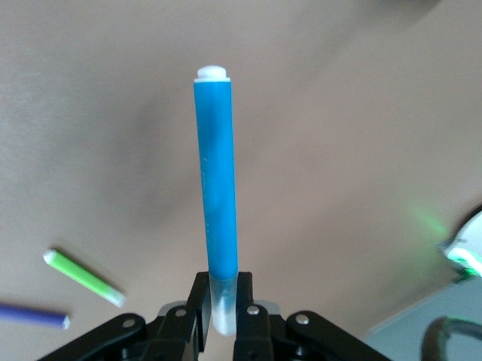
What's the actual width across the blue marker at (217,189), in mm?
15mm
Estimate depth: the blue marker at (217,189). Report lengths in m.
0.127m
